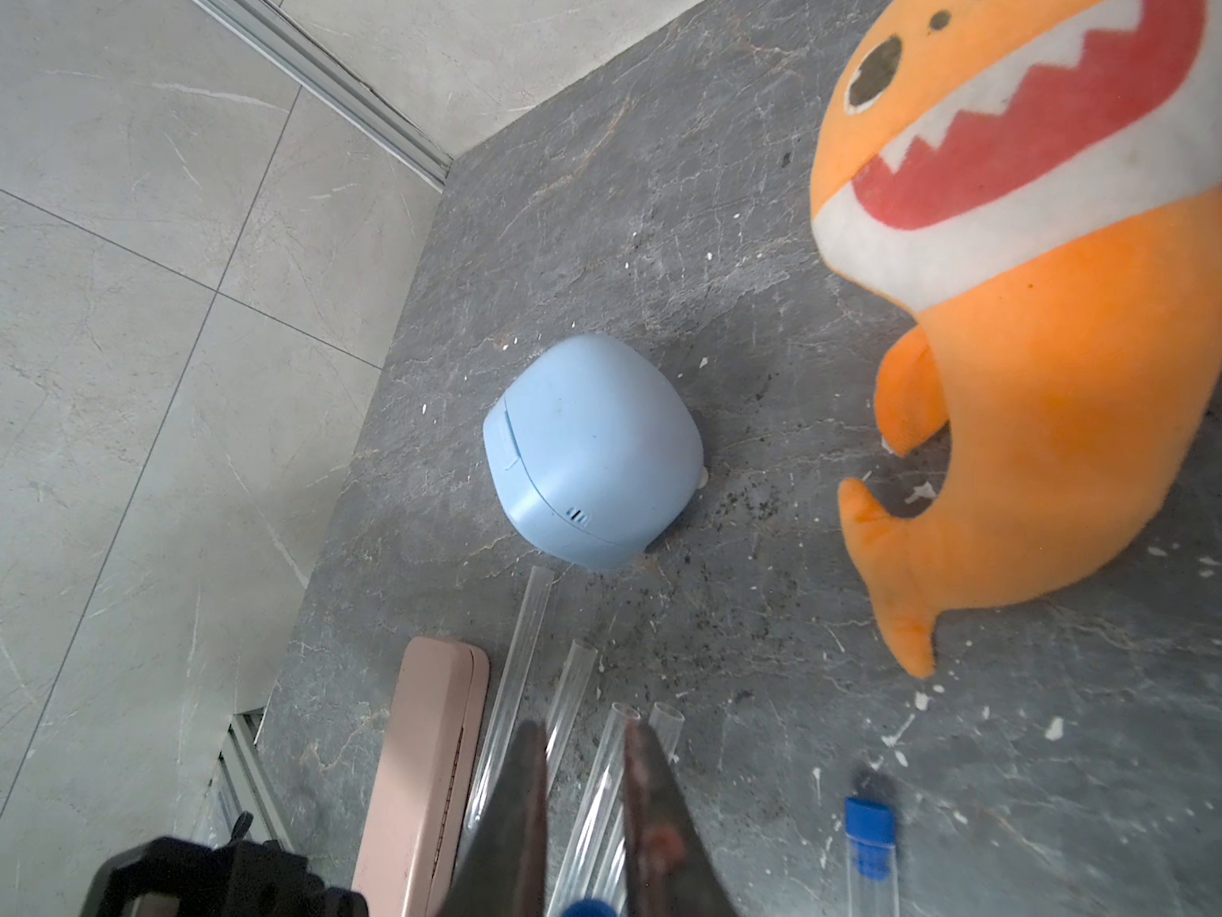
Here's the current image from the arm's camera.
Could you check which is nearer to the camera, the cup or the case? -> cup
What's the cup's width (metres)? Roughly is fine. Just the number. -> 0.10
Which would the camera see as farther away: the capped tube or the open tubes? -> open tubes
